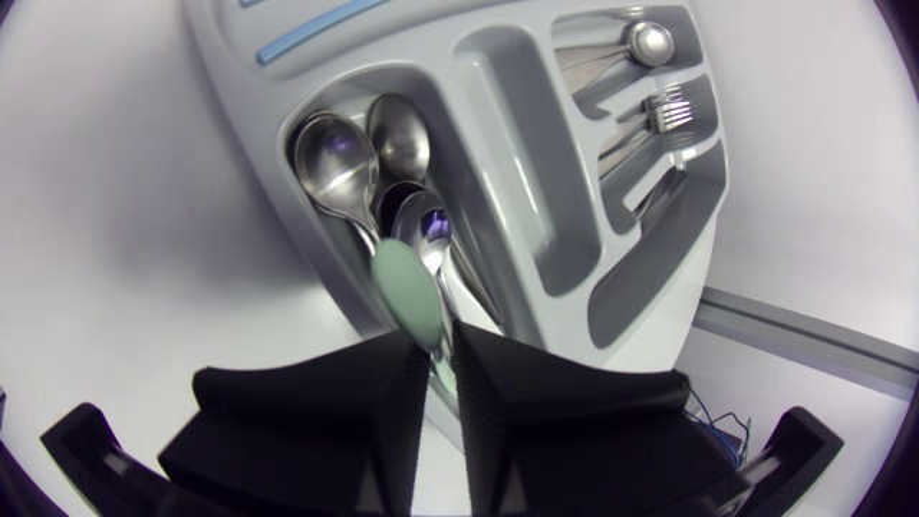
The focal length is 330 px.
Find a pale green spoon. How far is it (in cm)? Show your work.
Location: (407, 293)
Opposite edges: (403, 330), (441, 306)
Size in the image = √((441 − 403)² + (330 − 306)²) = 45 px
Real size ≈ 1.2 cm
Distance from the camera = focal length × real size / size in the image = 330 × 1.2 / 45 = 8.8 cm
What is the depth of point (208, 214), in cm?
10.8
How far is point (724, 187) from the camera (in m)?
0.24
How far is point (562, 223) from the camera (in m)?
0.17
